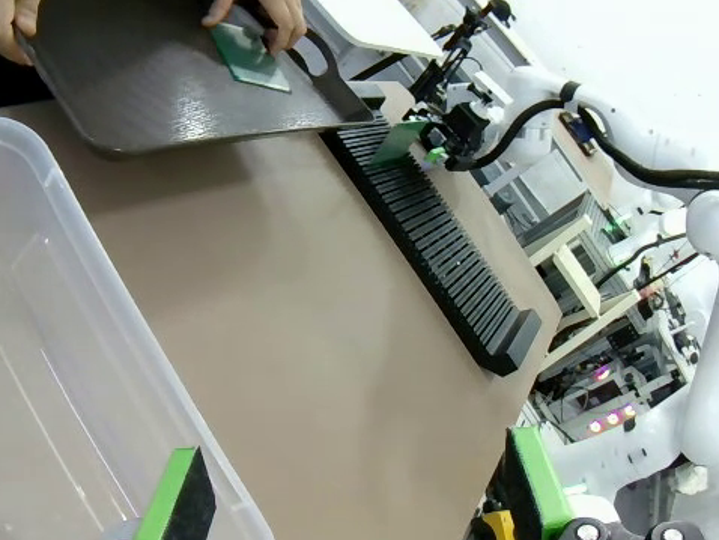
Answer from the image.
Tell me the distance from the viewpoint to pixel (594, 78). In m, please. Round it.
approx. 3.50 m

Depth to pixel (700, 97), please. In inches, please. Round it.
approx. 128 in

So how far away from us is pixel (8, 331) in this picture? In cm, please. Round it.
approx. 32 cm

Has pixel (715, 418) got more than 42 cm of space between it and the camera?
yes

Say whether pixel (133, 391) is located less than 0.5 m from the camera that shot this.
yes

